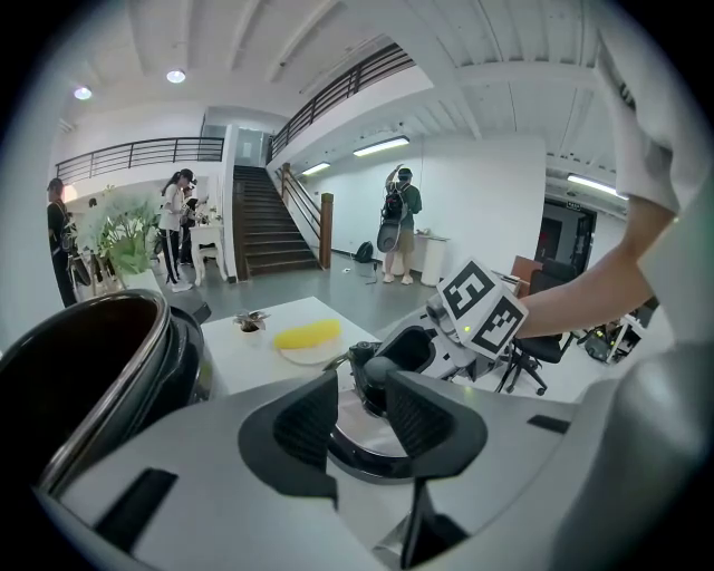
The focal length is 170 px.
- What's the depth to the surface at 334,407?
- The surface at 334,407 sits about 9.8 cm away.
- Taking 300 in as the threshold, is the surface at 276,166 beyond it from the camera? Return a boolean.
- false
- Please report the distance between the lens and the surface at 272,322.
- Depth: 45.4 cm.
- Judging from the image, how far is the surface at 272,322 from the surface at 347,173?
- Around 423.3 cm, point to point.
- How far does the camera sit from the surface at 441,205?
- The depth is 244.2 cm.
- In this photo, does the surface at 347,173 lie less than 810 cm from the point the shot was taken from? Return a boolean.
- true
